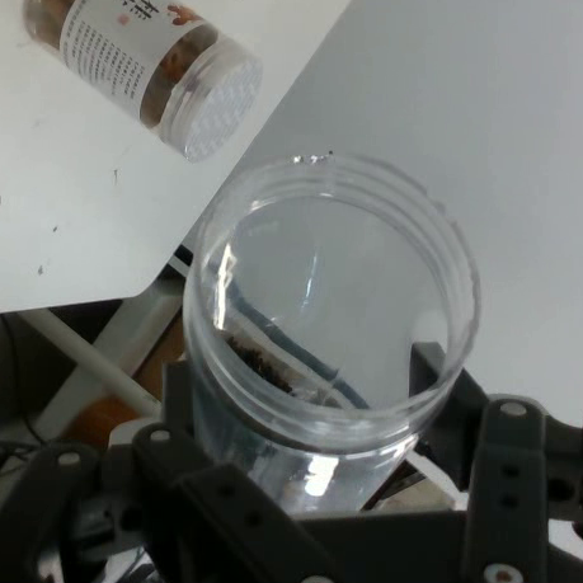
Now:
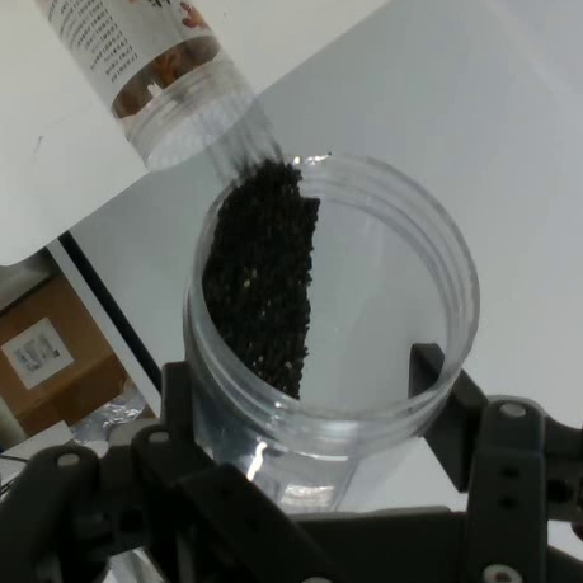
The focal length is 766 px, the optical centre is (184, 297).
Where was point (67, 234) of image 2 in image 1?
[182, 248]
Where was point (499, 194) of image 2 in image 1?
out of view
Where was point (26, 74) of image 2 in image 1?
[76, 120]
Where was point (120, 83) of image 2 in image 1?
[138, 97]
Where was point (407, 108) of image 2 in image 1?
[471, 10]
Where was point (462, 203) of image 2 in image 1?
[564, 81]
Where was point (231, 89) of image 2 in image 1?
[237, 63]
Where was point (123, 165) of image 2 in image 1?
[205, 168]
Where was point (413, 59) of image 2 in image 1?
out of view
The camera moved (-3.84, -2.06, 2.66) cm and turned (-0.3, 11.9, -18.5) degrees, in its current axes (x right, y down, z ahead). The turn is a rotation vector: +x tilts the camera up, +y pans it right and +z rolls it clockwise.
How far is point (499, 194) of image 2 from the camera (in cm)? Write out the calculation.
In image 1: out of view, so can't triangulate
Depth by eye: about 99.2 cm
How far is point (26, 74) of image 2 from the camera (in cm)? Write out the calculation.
In image 1: (76, 120)
Lens distortion: small
With the camera's turn undone = (76, 120) rotated by (0.3, -11.9, 18.5) degrees = (-24, 55)
Shift in x = -24 - 26 = -50 px
Pixels from centre = -24 - 184 = -208 px
Depth = (focal length * move right - pixels from centre * move ahead) / shift = (766 * (-3.84) - (-208) * 2.66) / (-50) = (-2941.44 - (-553.28)) / (-50) = -2388.16 / (-50) = 47.8 cm
